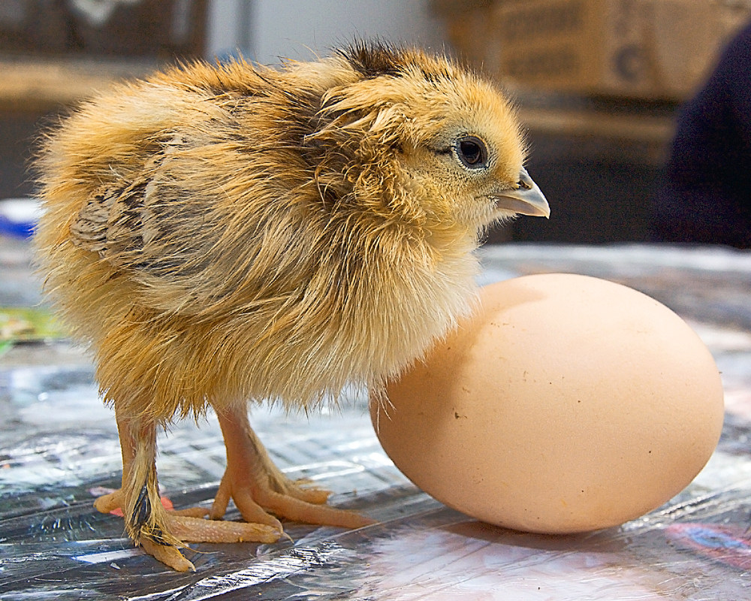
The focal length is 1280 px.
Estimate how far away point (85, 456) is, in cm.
25.3
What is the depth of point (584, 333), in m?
0.209
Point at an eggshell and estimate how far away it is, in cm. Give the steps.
Location: (557, 409)
Endpoints: (377, 430), (719, 385)
Size in pixels = √((719 - 377)² + (430 - 385)²) = 345 px
Physical size ≈ 5.6 cm
Distance from the camera = focal length × physical size / size in pixels = 1280 × 5.6 / 345 = 20.8 cm
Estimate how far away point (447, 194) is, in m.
0.202
